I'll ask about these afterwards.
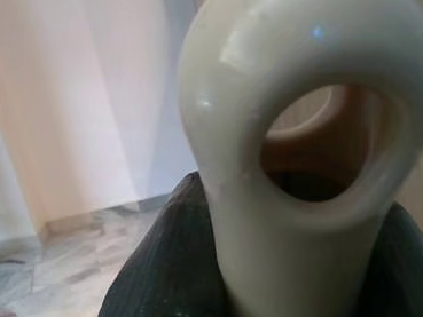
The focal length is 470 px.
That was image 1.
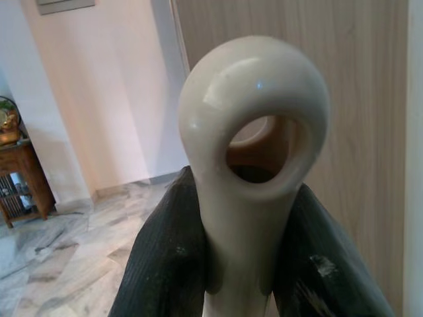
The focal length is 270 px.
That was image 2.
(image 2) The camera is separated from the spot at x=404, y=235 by sixty-eight centimetres.
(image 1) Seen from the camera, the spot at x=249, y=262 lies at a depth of six centimetres.
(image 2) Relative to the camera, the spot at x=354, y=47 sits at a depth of fifty-four centimetres.
